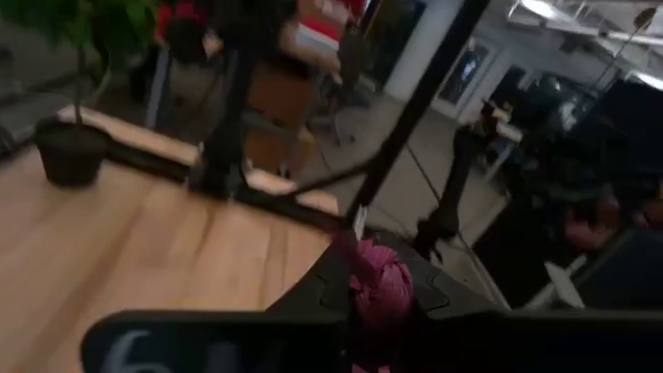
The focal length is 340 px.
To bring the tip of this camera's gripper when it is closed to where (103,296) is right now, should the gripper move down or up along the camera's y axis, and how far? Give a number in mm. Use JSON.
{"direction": "down", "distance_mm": 146}

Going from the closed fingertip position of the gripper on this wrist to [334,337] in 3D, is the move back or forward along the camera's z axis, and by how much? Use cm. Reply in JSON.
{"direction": "back", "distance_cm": 7.0}

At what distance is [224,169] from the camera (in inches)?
32.17

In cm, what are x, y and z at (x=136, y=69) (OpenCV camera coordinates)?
(-165.4, -100.1, 278.5)

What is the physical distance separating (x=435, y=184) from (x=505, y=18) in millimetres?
3132

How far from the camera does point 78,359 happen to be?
432mm

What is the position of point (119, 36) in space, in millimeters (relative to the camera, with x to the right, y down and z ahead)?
(-342, -244, 530)

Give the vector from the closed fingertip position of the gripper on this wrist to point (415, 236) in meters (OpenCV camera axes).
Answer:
(0.230, 0.119, 0.872)

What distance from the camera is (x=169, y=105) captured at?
2962 mm

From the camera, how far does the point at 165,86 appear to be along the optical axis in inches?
97.67

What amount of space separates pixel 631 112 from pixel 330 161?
2.40 meters

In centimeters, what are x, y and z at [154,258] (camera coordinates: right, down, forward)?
(-32.7, 12.6, 61.0)

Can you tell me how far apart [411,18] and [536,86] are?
7.303 ft

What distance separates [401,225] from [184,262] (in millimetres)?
2605

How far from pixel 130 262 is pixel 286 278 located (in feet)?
0.97

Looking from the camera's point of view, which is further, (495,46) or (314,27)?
(495,46)

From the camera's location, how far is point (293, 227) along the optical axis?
2.879 feet

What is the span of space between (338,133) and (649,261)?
3294 mm

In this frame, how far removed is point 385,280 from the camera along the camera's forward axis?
7.8cm

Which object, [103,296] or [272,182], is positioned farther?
[272,182]

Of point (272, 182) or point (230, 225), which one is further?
point (272, 182)

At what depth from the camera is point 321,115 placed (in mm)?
4148

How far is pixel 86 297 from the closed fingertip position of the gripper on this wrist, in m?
0.56

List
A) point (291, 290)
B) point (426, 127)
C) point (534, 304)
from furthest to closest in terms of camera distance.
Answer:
point (426, 127) → point (534, 304) → point (291, 290)

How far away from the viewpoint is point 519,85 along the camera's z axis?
5.24 m

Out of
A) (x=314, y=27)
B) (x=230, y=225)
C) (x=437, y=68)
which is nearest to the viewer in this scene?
(x=437, y=68)

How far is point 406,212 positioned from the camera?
130.87 inches
